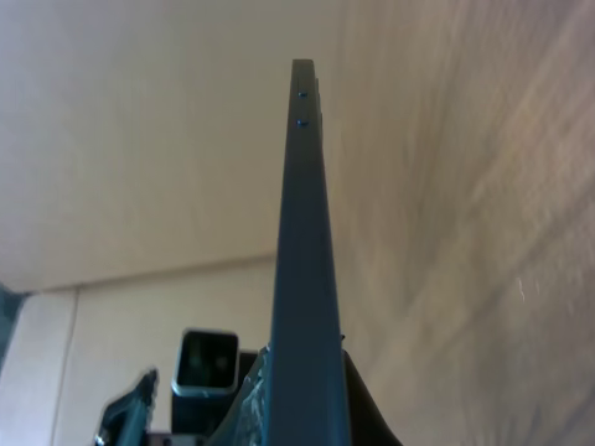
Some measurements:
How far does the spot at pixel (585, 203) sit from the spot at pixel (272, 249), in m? That's roughly 0.847 m.
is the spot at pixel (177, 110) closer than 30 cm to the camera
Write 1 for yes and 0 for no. 0
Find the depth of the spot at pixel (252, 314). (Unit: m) 1.009 m.
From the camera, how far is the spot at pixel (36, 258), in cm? Estimated at 88.6 cm.
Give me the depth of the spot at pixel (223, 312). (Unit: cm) The depth is 101.7 cm.
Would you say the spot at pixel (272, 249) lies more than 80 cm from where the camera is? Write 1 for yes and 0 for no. 1
